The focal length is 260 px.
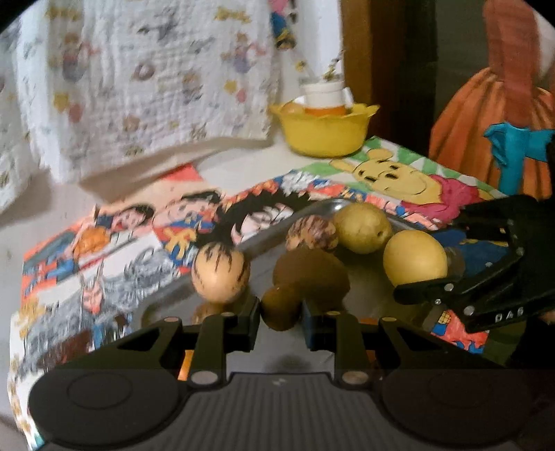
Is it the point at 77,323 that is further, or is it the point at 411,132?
the point at 411,132

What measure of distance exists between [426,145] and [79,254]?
0.869m

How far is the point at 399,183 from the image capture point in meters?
0.403

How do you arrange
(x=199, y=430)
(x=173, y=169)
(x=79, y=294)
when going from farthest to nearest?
(x=173, y=169) → (x=79, y=294) → (x=199, y=430)

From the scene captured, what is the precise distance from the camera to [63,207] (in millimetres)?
324

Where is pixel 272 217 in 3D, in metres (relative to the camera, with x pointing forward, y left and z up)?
(0.337, 0.010, 0.031)

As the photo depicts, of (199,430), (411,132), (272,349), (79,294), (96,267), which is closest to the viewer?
(199,430)

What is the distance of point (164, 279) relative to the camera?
0.256 metres

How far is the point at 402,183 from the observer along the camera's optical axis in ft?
1.315

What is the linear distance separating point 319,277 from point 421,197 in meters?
0.276

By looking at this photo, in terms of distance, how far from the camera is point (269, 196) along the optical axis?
379 millimetres

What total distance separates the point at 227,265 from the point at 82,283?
20.9 cm

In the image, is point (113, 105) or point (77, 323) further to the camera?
point (113, 105)

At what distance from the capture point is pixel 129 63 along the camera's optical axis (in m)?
0.276

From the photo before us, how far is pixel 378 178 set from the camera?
417mm

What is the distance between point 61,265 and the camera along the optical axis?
276 millimetres

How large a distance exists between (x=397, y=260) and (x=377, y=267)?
67 mm

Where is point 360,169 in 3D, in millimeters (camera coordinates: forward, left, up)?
(451, -151, 133)

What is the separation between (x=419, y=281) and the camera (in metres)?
0.169

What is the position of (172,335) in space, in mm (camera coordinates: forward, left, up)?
(83, 39, -34)

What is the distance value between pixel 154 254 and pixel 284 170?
27.8cm

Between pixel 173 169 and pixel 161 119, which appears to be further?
pixel 173 169

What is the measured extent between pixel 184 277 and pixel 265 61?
42.8cm
